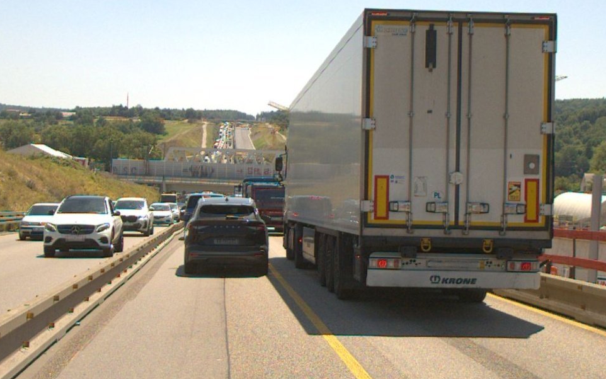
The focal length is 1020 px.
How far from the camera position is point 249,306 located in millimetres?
14939

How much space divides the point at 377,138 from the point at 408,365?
408 centimetres

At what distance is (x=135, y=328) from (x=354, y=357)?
316 cm

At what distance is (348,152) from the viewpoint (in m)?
15.1

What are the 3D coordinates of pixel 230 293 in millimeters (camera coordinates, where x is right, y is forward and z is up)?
(-1216, 17123, -1677)

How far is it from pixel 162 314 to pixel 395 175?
142 inches

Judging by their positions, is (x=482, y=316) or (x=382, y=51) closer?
(x=382, y=51)

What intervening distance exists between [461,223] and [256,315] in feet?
9.67

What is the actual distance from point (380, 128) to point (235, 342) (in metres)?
3.65

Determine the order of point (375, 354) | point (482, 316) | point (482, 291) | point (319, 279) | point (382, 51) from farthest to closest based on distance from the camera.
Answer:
point (319, 279) > point (482, 291) > point (482, 316) > point (382, 51) > point (375, 354)

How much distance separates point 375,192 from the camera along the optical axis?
13.2m

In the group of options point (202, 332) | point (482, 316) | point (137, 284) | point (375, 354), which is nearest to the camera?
point (375, 354)

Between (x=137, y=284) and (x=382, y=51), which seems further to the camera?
(x=137, y=284)

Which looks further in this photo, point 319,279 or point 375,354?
point 319,279

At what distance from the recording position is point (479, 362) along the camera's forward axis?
1006 cm

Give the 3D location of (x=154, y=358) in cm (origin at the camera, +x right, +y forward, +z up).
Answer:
(-145, 981, -157)

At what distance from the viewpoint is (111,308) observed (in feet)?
47.4

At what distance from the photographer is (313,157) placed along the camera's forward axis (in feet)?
67.4

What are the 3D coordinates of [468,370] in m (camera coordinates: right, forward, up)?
(1.55, 9.60, -1.61)

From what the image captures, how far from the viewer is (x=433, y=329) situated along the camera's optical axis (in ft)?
41.6

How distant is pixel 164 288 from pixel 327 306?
158 inches

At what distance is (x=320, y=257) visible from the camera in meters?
19.7

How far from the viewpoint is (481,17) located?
1308cm
